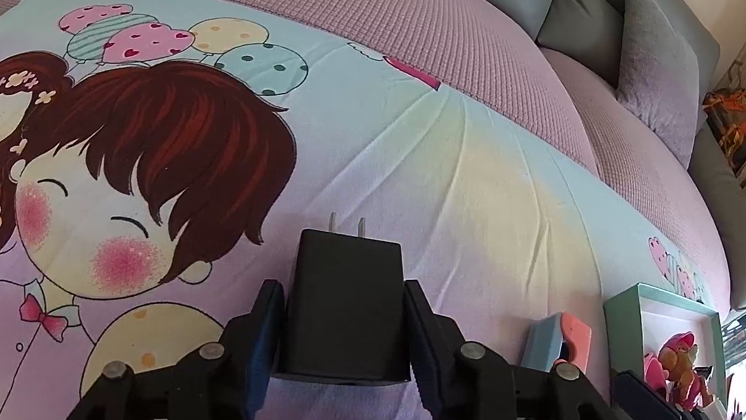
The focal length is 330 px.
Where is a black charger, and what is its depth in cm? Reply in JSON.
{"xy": [343, 334], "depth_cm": 9.6}
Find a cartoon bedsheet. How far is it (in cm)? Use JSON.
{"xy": [122, 156], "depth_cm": 12.6}
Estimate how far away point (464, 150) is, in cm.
19.9
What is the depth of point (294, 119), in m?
0.169
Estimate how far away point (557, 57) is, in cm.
61.1
